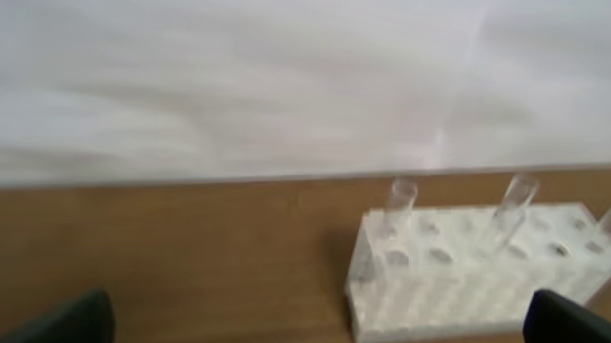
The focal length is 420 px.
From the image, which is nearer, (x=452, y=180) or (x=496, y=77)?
(x=496, y=77)

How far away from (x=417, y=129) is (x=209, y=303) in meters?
0.264

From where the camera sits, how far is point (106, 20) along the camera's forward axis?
0.328 m

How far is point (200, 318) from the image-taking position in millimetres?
330

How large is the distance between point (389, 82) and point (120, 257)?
0.288 metres

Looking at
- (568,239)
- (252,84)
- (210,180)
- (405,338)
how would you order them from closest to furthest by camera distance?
(568,239), (405,338), (252,84), (210,180)

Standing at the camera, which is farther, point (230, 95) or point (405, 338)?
point (230, 95)

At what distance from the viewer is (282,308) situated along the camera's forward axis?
0.342m

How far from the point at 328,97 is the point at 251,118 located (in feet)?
0.250

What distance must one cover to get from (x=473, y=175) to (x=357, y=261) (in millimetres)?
234

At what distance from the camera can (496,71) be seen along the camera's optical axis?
0.406 metres

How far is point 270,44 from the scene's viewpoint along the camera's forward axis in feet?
1.179

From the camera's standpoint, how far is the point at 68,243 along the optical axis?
376 mm

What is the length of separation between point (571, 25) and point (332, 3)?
232mm

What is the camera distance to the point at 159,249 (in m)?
0.378

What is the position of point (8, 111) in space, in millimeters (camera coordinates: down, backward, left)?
(-52, -367, 255)

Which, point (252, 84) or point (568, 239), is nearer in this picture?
point (568, 239)

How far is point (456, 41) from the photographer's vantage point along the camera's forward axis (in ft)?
1.243

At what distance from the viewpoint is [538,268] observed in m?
0.286

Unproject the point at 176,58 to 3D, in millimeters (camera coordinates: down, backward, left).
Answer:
(-96, -356, 108)

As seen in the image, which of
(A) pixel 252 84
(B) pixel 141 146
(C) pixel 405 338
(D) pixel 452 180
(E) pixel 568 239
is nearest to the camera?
(E) pixel 568 239

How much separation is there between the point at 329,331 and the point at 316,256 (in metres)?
0.073

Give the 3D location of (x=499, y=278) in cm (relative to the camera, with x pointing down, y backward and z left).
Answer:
(7.4, -29.0, -13.5)
